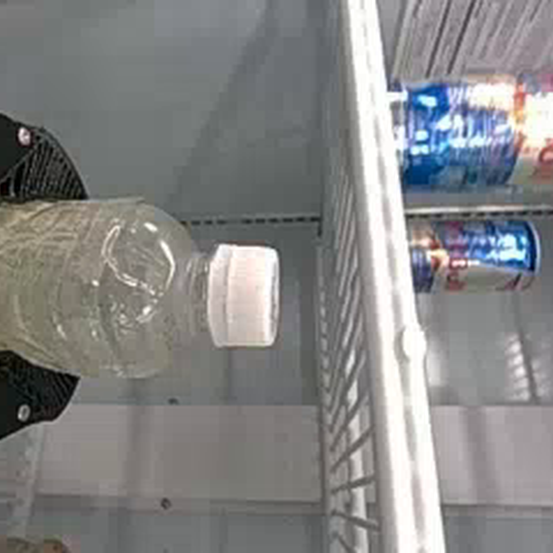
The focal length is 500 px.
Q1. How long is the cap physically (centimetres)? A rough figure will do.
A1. 3 centimeters

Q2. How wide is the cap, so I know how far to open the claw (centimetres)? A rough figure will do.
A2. 2 centimeters

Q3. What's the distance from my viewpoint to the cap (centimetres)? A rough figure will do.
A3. 14 centimeters

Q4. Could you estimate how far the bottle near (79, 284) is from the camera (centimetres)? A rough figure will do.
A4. 13 centimeters

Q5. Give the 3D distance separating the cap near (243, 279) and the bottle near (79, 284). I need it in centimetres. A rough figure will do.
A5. 4 centimeters

